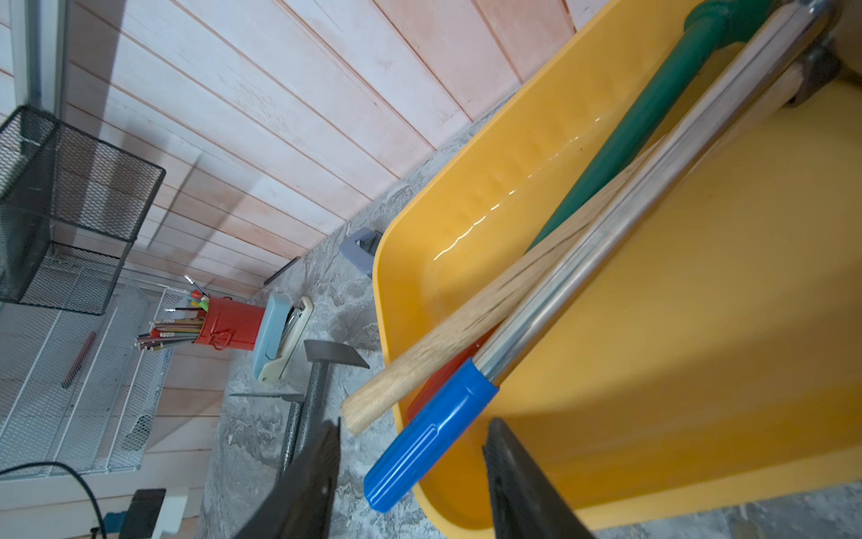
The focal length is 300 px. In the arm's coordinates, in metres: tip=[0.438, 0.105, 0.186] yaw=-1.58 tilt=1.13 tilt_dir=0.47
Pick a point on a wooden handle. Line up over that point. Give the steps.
Wooden handle: at (466, 321)
Where the gripper would land: (588, 433)
Error right in the image ≈ -0.036 m
Error up in the image ≈ 0.062 m
Image right, in the arm's axes = (cos(yaw), sin(yaw)) = (cos(-1.58), sin(-1.58)) = (-0.009, -1.000)
Image up, in the arm's axes = (-sin(yaw), cos(yaw)) = (1.000, -0.009)
Move = error right * image right + error up * image up = -0.036 * (-0.009, -1.000) + 0.062 * (1.000, -0.009) = (0.062, 0.035) m
Target = tip + move = (0.438, 0.105) + (0.062, 0.035) = (0.500, 0.140) m
Distance to move = sqrt(0.062^2 + 0.035^2) = 0.071 m
Lined up before moving (within 0.02 m)? 0.071 >= 0.02, so no
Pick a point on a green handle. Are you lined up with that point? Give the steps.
Green handle: at (653, 107)
Where the gripper would land: (588, 433)
Error right in the image ≈ 0.095 m
Error up in the image ≈ 0.186 m
Image right, in the arm's axes = (cos(yaw), sin(yaw)) = (cos(-1.58), sin(-1.58)) = (-0.009, -1.000)
Image up, in the arm's axes = (-sin(yaw), cos(yaw)) = (1.000, -0.009)
Move = error right * image right + error up * image up = 0.095 * (-0.009, -1.000) + 0.186 * (1.000, -0.009) = (0.185, -0.097) m
Target = tip + move = (0.438, 0.105) + (0.185, -0.097) = (0.623, 0.008) m
Distance to move = sqrt(0.185^2 + (-0.097)^2) = 0.209 m
Lined up (within 0.02 m)? 0.209 >= 0.02, so no
